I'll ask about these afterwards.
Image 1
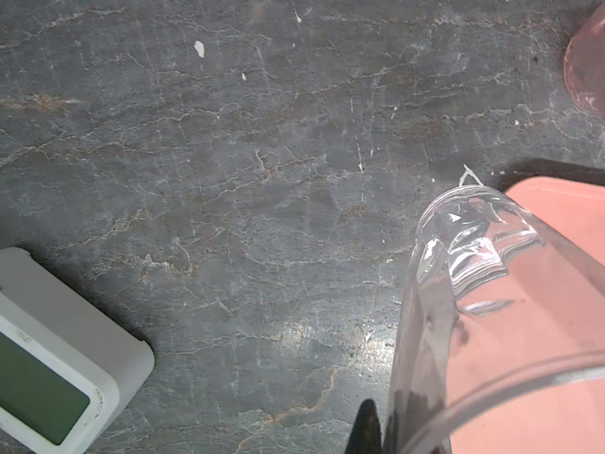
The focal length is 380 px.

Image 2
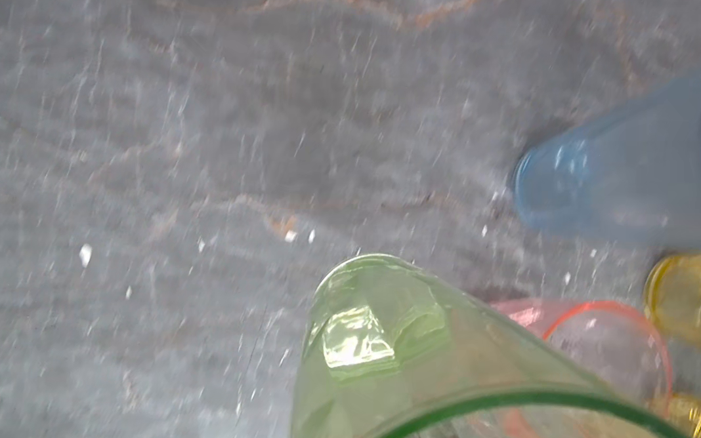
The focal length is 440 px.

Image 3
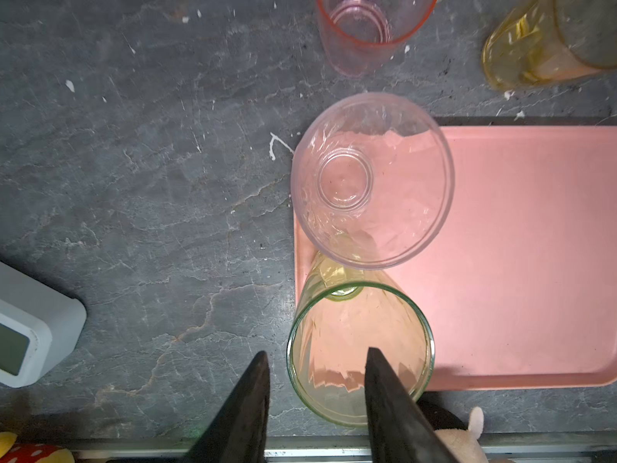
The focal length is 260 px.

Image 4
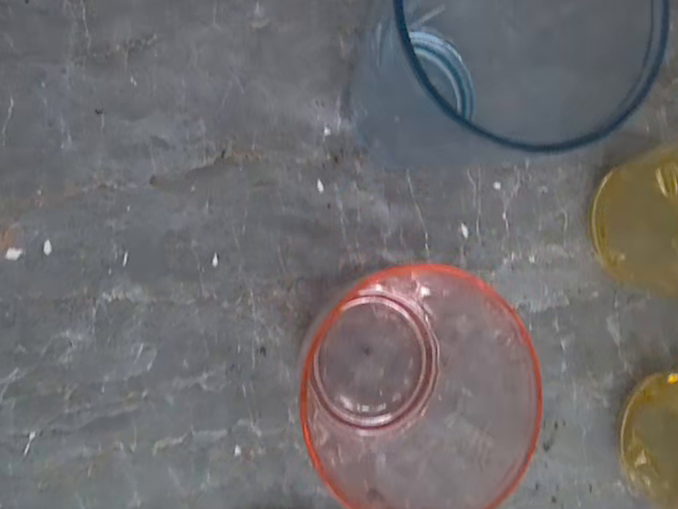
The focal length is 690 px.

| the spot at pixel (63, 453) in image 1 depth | 30.8cm. |
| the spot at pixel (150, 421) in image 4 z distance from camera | 31.0cm. |
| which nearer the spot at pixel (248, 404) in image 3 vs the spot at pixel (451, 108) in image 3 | The spot at pixel (248, 404) in image 3. |
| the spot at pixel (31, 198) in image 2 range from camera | 24.8cm. |
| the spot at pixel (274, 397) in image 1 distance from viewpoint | 32.1cm. |
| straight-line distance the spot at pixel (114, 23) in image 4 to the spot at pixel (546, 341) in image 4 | 24.8cm. |
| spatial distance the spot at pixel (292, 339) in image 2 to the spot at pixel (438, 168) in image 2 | 14.8cm. |
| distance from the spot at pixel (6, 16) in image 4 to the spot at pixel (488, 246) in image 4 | 24.4cm. |
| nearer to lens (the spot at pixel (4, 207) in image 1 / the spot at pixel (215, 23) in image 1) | The spot at pixel (215, 23) in image 1. |
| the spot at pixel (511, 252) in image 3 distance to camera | 27.6cm. |
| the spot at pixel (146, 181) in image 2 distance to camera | 26.8cm. |
